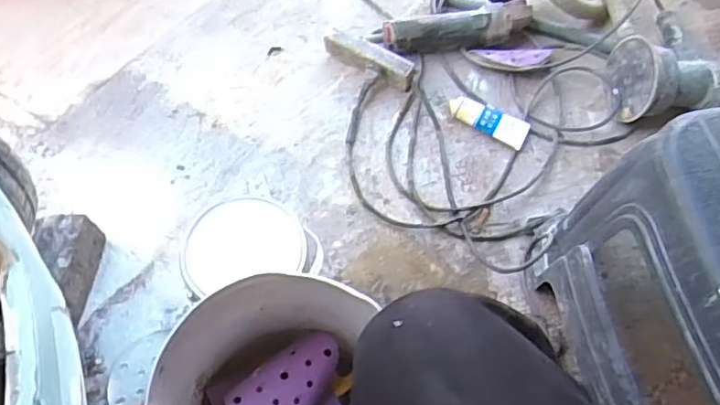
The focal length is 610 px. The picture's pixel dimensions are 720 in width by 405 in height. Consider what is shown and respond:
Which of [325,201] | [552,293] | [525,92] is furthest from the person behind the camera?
[525,92]

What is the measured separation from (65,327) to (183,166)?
48.9 cm

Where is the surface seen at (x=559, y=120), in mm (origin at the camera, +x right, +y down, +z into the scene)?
(346, -143, 1067)

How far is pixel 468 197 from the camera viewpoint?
0.989 m

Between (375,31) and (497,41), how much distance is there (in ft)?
0.735

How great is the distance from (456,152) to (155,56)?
572mm

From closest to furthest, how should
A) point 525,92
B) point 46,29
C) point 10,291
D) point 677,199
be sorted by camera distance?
point 10,291
point 677,199
point 525,92
point 46,29

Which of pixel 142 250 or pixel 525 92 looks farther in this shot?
pixel 525 92

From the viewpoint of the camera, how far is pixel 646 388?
0.881m

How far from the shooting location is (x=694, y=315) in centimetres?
60.4

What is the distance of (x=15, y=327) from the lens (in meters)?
0.475

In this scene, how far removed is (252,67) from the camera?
111.4cm

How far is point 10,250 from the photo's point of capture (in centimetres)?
49.9

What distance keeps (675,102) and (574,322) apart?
48.2 centimetres

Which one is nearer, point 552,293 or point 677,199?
point 677,199

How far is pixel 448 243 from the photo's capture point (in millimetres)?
946

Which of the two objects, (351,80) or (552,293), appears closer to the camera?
(552,293)

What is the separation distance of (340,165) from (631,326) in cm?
50.9

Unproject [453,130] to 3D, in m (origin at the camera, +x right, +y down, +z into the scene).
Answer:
(0.159, -0.123, 1.048)

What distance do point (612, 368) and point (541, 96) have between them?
53.6 cm

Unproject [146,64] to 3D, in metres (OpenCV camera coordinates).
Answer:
(-0.386, -0.250, 1.113)

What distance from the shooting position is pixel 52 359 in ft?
1.670

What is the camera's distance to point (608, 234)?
74.2 centimetres
